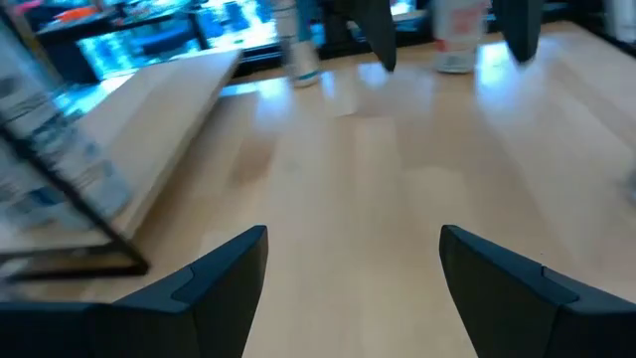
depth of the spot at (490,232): 237 millimetres
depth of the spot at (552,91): 354 millimetres
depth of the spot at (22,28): 1701 millimetres
